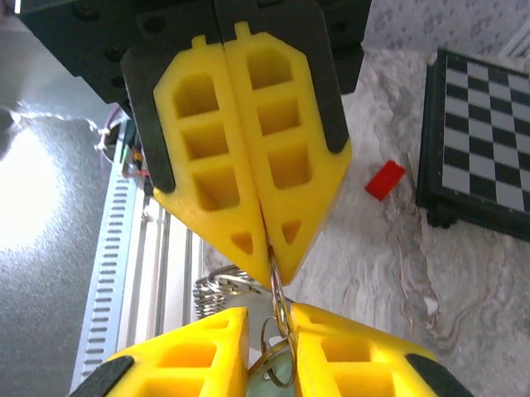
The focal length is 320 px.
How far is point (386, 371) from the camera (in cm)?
5.9
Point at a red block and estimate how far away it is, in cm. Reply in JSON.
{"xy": [389, 175], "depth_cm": 48.6}
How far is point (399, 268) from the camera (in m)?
0.435
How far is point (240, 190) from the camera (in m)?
0.079
